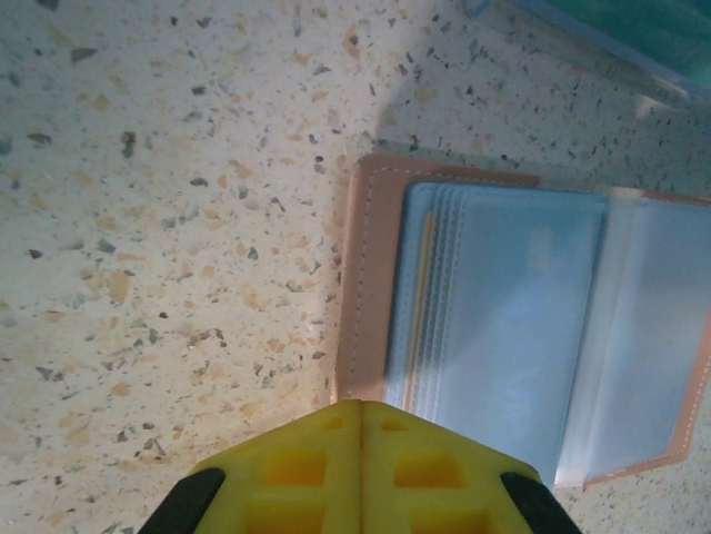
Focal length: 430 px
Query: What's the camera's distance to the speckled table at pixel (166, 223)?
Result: roughly 7.8 cm
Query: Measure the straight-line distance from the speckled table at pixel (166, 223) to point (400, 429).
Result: roughly 5.6 cm
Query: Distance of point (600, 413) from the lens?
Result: roughly 14.2 cm
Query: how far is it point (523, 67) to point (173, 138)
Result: roughly 8.8 cm
